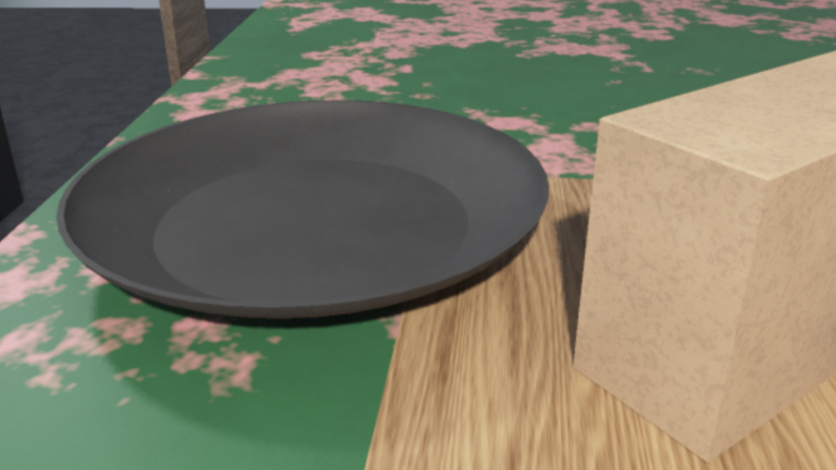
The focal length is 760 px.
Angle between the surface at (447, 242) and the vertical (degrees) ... 90
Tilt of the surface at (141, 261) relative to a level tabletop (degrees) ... 27
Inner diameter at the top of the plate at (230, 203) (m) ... 0.236
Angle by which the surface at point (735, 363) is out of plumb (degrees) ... 1
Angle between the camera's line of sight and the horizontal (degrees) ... 29
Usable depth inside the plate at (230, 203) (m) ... 0.026
